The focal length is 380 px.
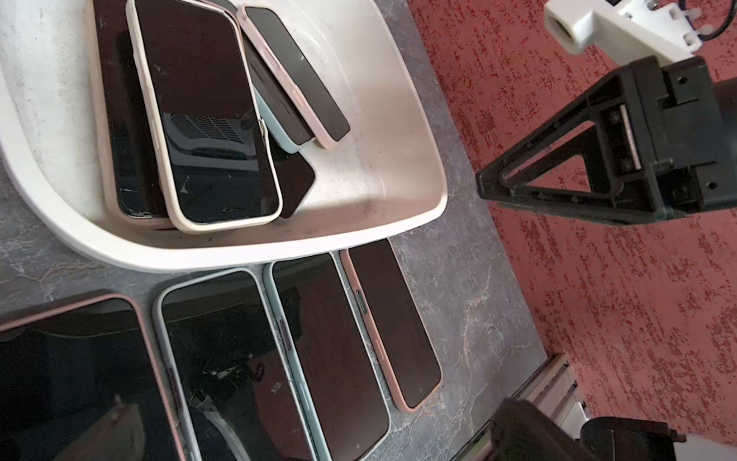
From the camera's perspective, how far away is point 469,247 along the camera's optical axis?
0.56m

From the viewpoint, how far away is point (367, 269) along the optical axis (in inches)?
14.25

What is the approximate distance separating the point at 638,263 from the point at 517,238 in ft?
0.55

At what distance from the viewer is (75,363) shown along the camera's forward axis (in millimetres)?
171

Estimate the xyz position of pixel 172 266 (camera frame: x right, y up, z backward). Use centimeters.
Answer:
(-8.5, -1.5, -15.4)

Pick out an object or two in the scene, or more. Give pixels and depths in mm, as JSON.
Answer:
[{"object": "white-cased phone", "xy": [203, 108], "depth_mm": 224}]

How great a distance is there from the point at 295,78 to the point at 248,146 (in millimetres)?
143

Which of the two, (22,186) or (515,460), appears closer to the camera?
(515,460)

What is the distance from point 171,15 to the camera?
22.4 centimetres

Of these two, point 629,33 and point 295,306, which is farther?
point 295,306

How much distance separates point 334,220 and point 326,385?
0.457 feet

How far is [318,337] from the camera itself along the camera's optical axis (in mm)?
291

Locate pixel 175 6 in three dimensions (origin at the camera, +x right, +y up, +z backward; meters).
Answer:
(-0.129, 0.139, -0.229)

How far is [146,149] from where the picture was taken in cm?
21.0

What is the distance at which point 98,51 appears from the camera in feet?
0.68

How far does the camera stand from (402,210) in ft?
1.31

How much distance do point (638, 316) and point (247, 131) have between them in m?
0.62

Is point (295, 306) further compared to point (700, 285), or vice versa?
point (700, 285)
